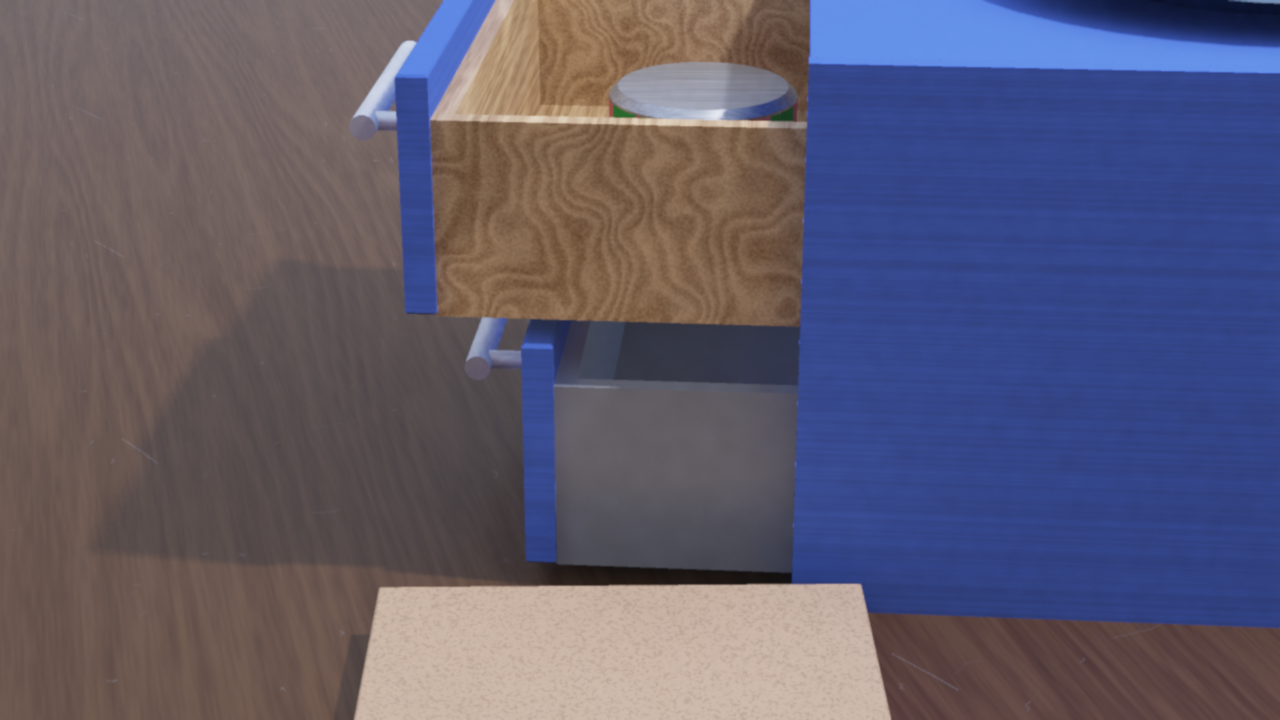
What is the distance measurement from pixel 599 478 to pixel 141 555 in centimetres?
19.5

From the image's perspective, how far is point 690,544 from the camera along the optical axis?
852 millimetres

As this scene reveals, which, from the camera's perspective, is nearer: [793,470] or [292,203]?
[793,470]

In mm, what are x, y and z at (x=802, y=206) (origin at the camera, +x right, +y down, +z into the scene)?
(60, -56, 792)

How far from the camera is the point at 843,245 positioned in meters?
0.782

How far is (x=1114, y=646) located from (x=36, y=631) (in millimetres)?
411

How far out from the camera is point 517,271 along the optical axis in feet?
2.660

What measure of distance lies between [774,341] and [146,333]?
320 millimetres

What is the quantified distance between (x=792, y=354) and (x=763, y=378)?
3.3cm

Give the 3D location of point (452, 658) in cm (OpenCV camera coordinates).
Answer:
(-6.7, 10.6, 76.8)

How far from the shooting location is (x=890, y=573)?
0.834 m

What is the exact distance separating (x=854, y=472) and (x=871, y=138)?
5.20 inches

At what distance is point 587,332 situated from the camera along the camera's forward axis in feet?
2.880

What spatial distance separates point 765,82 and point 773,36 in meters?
0.074

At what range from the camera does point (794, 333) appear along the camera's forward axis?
1070 mm

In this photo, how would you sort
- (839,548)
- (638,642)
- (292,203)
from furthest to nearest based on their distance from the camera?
1. (292,203)
2. (839,548)
3. (638,642)

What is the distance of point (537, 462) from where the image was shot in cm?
84.0

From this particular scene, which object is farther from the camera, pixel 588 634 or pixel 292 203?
pixel 292 203

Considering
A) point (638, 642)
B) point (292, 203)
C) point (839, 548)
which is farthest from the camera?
point (292, 203)

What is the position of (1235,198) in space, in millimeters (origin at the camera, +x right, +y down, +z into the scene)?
(211, -57, 764)

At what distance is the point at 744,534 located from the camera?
84.8 centimetres

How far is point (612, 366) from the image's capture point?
1009mm
